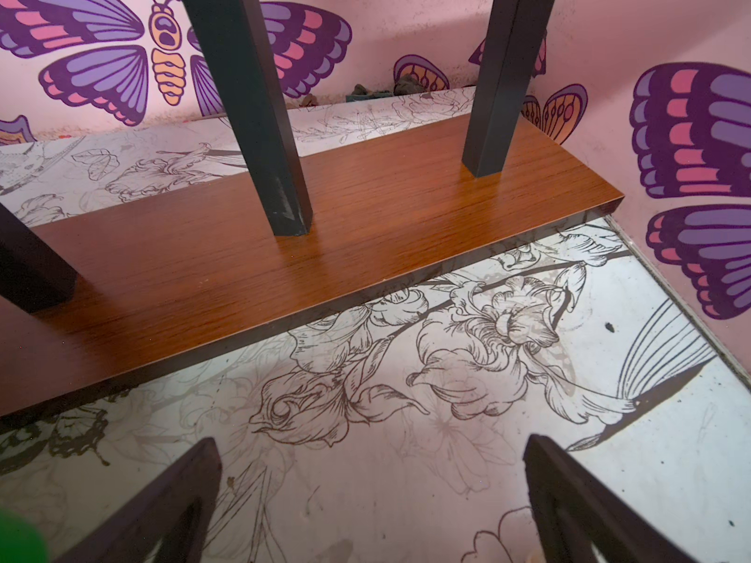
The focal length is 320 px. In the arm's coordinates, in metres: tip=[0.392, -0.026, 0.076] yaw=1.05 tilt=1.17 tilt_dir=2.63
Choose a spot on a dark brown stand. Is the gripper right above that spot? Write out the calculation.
Dark brown stand: at (320, 234)
Where the gripper would land: (378, 495)
Offset right in the image ≈ -0.041 m
Offset up in the image ≈ 0.145 m
Image right, in the arm's axes = (cos(yaw), sin(yaw)) = (cos(1.05), sin(1.05)) = (0.498, 0.867)
Image up, in the arm's axes = (-sin(yaw), cos(yaw)) = (-0.867, 0.498)
Move = offset right × image right + offset up × image up = -0.041 × (0.498, 0.867) + 0.145 × (-0.867, 0.498) = (-0.146, 0.037) m
Goal = tip + move = (0.392, -0.026) + (-0.146, 0.037) = (0.246, 0.011) m
Distance to move = √((-0.146)² + 0.037²) = 0.151 m
Lined up (within 0.02 m)? 0.151 ≥ 0.02, so no
